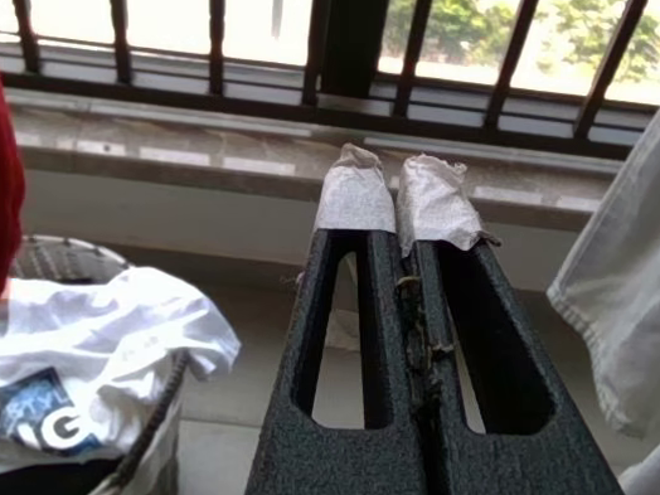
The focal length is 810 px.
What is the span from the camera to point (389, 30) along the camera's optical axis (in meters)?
1.062

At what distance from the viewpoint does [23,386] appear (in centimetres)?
76.8

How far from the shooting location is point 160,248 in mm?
1240

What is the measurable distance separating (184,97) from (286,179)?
0.179m

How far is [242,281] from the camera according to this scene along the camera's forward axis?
50.48 inches

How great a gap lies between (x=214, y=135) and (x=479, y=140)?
1.187ft

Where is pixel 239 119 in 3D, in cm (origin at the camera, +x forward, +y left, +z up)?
(114.4, 12.6, 18.1)

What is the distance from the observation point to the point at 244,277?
1.275 meters

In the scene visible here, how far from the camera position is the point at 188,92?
1.098 m

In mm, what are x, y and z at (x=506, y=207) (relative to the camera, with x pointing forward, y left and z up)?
(1087, -236, 54)

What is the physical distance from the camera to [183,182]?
1115mm

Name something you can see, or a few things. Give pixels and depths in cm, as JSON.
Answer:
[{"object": "white printed garment", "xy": [18, 360], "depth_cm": 78.4}]

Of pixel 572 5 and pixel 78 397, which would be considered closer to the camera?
pixel 78 397

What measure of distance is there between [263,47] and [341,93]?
0.127 meters

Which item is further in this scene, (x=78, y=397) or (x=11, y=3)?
(x=11, y=3)

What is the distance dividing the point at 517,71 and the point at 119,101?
54.8 centimetres

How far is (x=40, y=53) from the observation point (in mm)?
1165
